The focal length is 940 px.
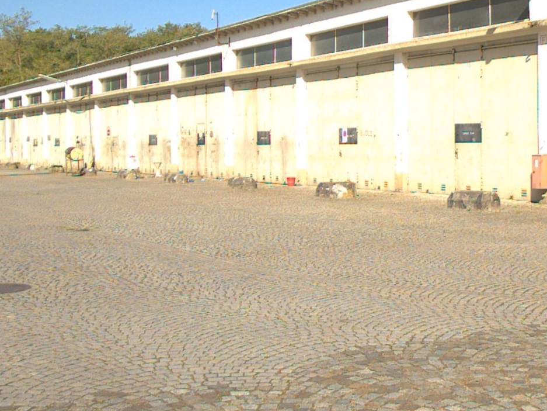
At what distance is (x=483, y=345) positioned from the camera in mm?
7169

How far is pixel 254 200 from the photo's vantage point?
24839mm

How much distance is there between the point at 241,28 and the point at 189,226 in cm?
1749

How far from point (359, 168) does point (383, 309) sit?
19.7 metres

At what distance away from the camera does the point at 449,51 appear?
2415 centimetres

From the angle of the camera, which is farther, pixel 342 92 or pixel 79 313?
pixel 342 92

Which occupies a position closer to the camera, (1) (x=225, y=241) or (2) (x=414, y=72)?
(1) (x=225, y=241)

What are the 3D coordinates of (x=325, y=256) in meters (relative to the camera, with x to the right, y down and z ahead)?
(0.73, 0.68, 13.25)

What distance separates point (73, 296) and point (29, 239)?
6405mm

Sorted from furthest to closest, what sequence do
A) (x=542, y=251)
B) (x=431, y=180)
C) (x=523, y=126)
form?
(x=431, y=180) > (x=523, y=126) > (x=542, y=251)

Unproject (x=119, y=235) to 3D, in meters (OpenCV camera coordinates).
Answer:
(-2.82, 0.52, 18.03)

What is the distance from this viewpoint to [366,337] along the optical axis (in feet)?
25.0

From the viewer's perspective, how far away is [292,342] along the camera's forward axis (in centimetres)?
748

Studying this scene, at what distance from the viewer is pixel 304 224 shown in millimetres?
18071

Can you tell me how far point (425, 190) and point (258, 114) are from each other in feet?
35.1

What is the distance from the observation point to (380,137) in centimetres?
2731

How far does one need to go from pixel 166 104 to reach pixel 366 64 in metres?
17.3

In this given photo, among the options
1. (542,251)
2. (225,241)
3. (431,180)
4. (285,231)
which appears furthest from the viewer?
(431,180)

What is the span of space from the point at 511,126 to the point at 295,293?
1341cm

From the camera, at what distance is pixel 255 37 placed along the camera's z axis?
3438 centimetres

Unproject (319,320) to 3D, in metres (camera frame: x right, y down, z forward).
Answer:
(0.41, 0.97, 8.45)

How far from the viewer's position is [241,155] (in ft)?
119

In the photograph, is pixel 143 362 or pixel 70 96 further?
pixel 70 96
